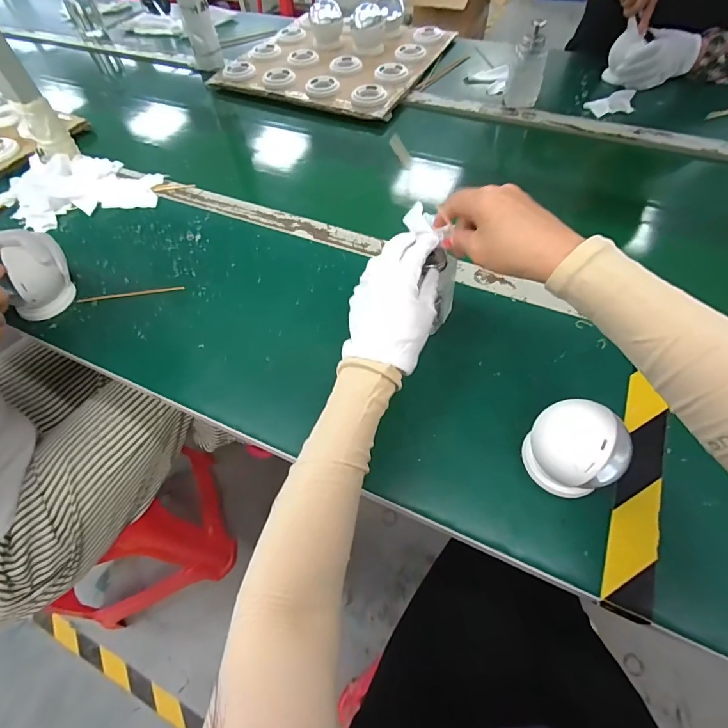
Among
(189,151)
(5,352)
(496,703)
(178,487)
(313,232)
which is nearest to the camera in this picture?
(496,703)

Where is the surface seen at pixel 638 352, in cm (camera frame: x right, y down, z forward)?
(18.4, -0.8, 26.2)

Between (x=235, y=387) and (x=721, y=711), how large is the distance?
4.151 ft

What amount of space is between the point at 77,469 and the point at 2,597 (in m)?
0.167

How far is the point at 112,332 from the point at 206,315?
4.89 inches

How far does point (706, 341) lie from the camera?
23.4cm

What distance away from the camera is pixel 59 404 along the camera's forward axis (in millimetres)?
735

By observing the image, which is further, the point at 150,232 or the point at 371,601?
the point at 371,601

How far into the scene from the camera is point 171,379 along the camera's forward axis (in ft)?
1.537

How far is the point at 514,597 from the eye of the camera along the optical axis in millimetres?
487

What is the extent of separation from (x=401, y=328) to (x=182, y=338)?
0.307m

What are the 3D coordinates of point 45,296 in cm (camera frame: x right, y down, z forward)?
(-41.9, -8.9, 51.5)

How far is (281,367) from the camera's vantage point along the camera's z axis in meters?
0.477

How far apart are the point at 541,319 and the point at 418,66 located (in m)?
0.769

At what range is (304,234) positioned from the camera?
60.1cm

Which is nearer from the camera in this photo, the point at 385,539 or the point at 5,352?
the point at 5,352

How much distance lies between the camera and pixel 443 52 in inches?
38.41

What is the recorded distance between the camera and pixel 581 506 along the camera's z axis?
0.365 metres

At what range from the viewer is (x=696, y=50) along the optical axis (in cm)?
81.7

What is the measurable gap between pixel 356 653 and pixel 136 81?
5.831 feet

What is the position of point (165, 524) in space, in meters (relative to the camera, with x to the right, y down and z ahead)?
(-0.411, 0.333, 0.812)

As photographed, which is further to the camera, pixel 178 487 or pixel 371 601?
pixel 178 487

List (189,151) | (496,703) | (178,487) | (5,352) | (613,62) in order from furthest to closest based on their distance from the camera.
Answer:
1. (189,151)
2. (178,487)
3. (613,62)
4. (5,352)
5. (496,703)
